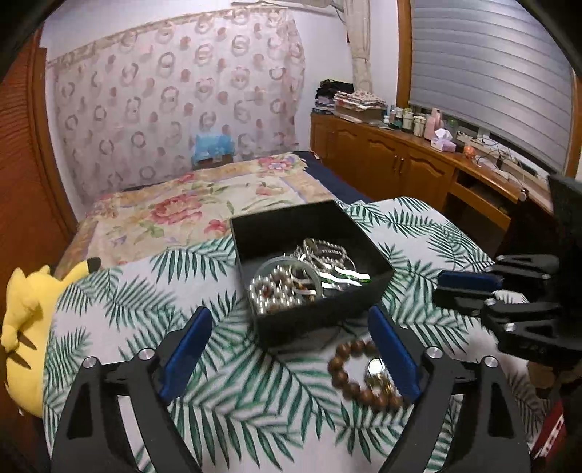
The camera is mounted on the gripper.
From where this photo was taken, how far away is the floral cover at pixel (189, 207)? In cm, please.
I'd estimate 94.2 cm.
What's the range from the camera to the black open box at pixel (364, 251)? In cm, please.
22.4 cm from the camera.
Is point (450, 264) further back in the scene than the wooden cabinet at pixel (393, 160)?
no
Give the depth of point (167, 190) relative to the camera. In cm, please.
108.4 cm or so.
